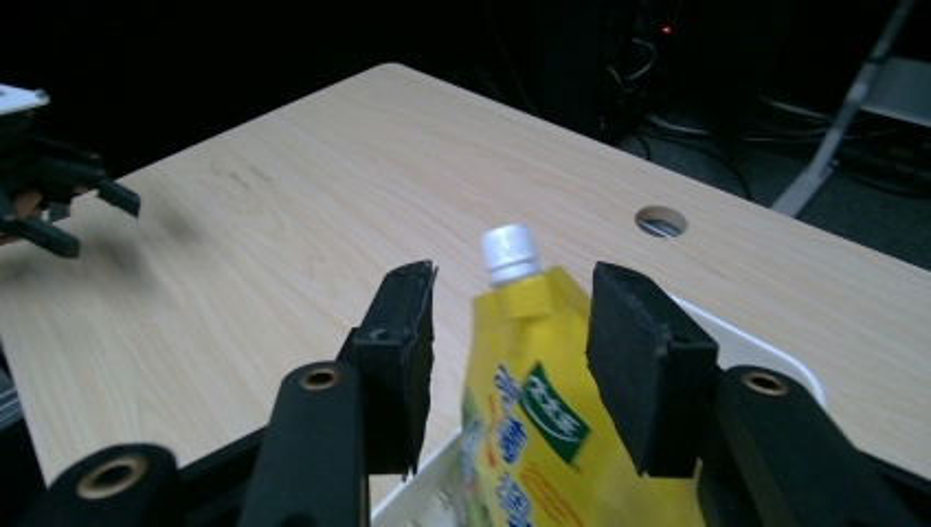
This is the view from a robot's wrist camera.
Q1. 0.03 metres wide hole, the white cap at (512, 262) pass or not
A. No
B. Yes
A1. B

